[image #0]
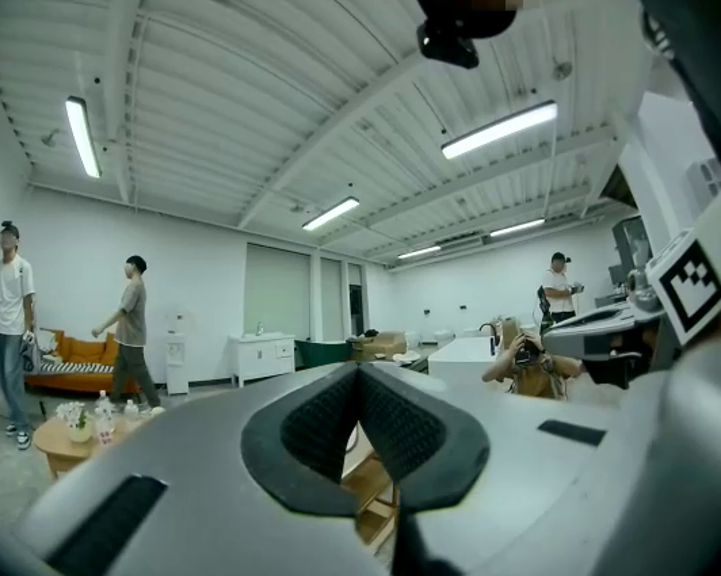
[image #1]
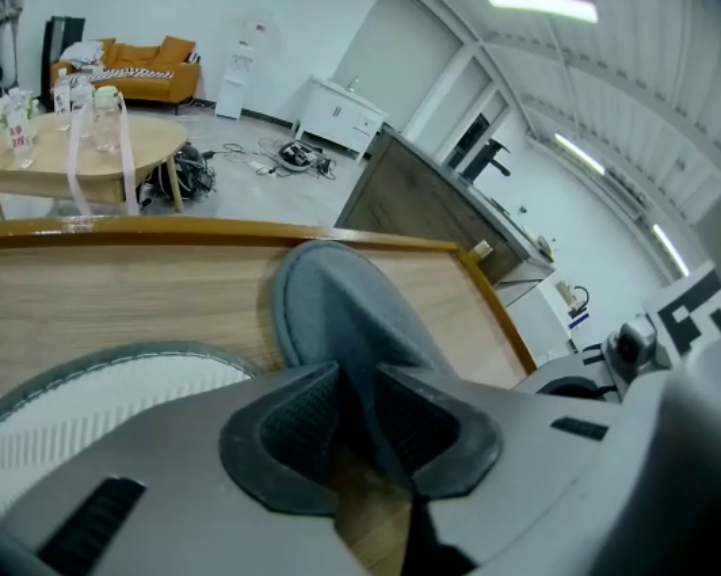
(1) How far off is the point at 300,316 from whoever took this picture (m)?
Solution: 0.11 m
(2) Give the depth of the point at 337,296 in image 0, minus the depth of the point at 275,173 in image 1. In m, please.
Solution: 3.70 m
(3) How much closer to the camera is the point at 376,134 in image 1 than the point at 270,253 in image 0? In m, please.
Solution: 1.23 m
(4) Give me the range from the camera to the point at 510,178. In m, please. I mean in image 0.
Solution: 2.41 m
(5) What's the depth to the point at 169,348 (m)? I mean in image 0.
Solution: 2.09 m
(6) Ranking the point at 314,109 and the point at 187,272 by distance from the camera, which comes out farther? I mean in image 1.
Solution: the point at 314,109
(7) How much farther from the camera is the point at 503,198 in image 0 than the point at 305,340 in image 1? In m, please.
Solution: 2.86 m
